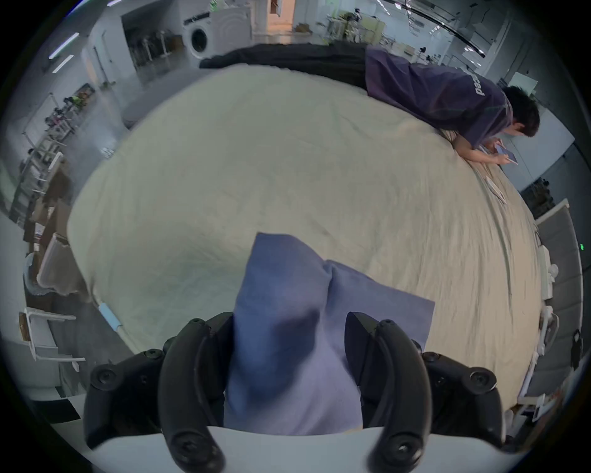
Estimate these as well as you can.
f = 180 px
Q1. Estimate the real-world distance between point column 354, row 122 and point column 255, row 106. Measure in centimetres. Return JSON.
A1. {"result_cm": 24.2}

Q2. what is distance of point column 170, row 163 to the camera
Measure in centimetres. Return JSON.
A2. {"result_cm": 26.6}

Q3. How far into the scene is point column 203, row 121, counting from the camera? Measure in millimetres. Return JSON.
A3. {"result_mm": 316}

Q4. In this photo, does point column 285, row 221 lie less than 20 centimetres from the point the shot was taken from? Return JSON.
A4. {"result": false}

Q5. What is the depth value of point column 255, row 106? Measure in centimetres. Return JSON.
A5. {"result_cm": 34.7}

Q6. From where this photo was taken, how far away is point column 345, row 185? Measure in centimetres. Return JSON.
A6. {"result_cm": 27.8}

